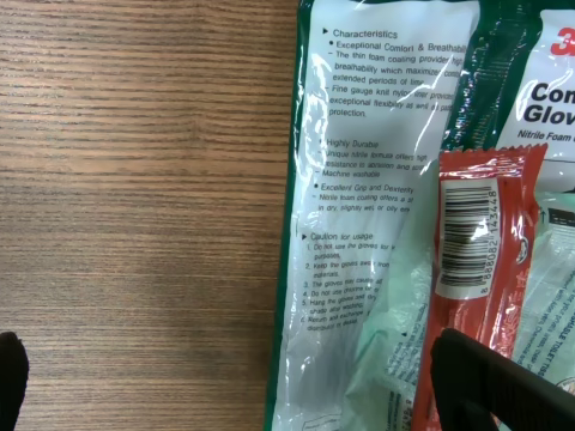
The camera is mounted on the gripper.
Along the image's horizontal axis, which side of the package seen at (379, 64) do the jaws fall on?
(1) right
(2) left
(2)
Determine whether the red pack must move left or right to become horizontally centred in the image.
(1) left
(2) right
(1)
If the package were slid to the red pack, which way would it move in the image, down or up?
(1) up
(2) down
(2)
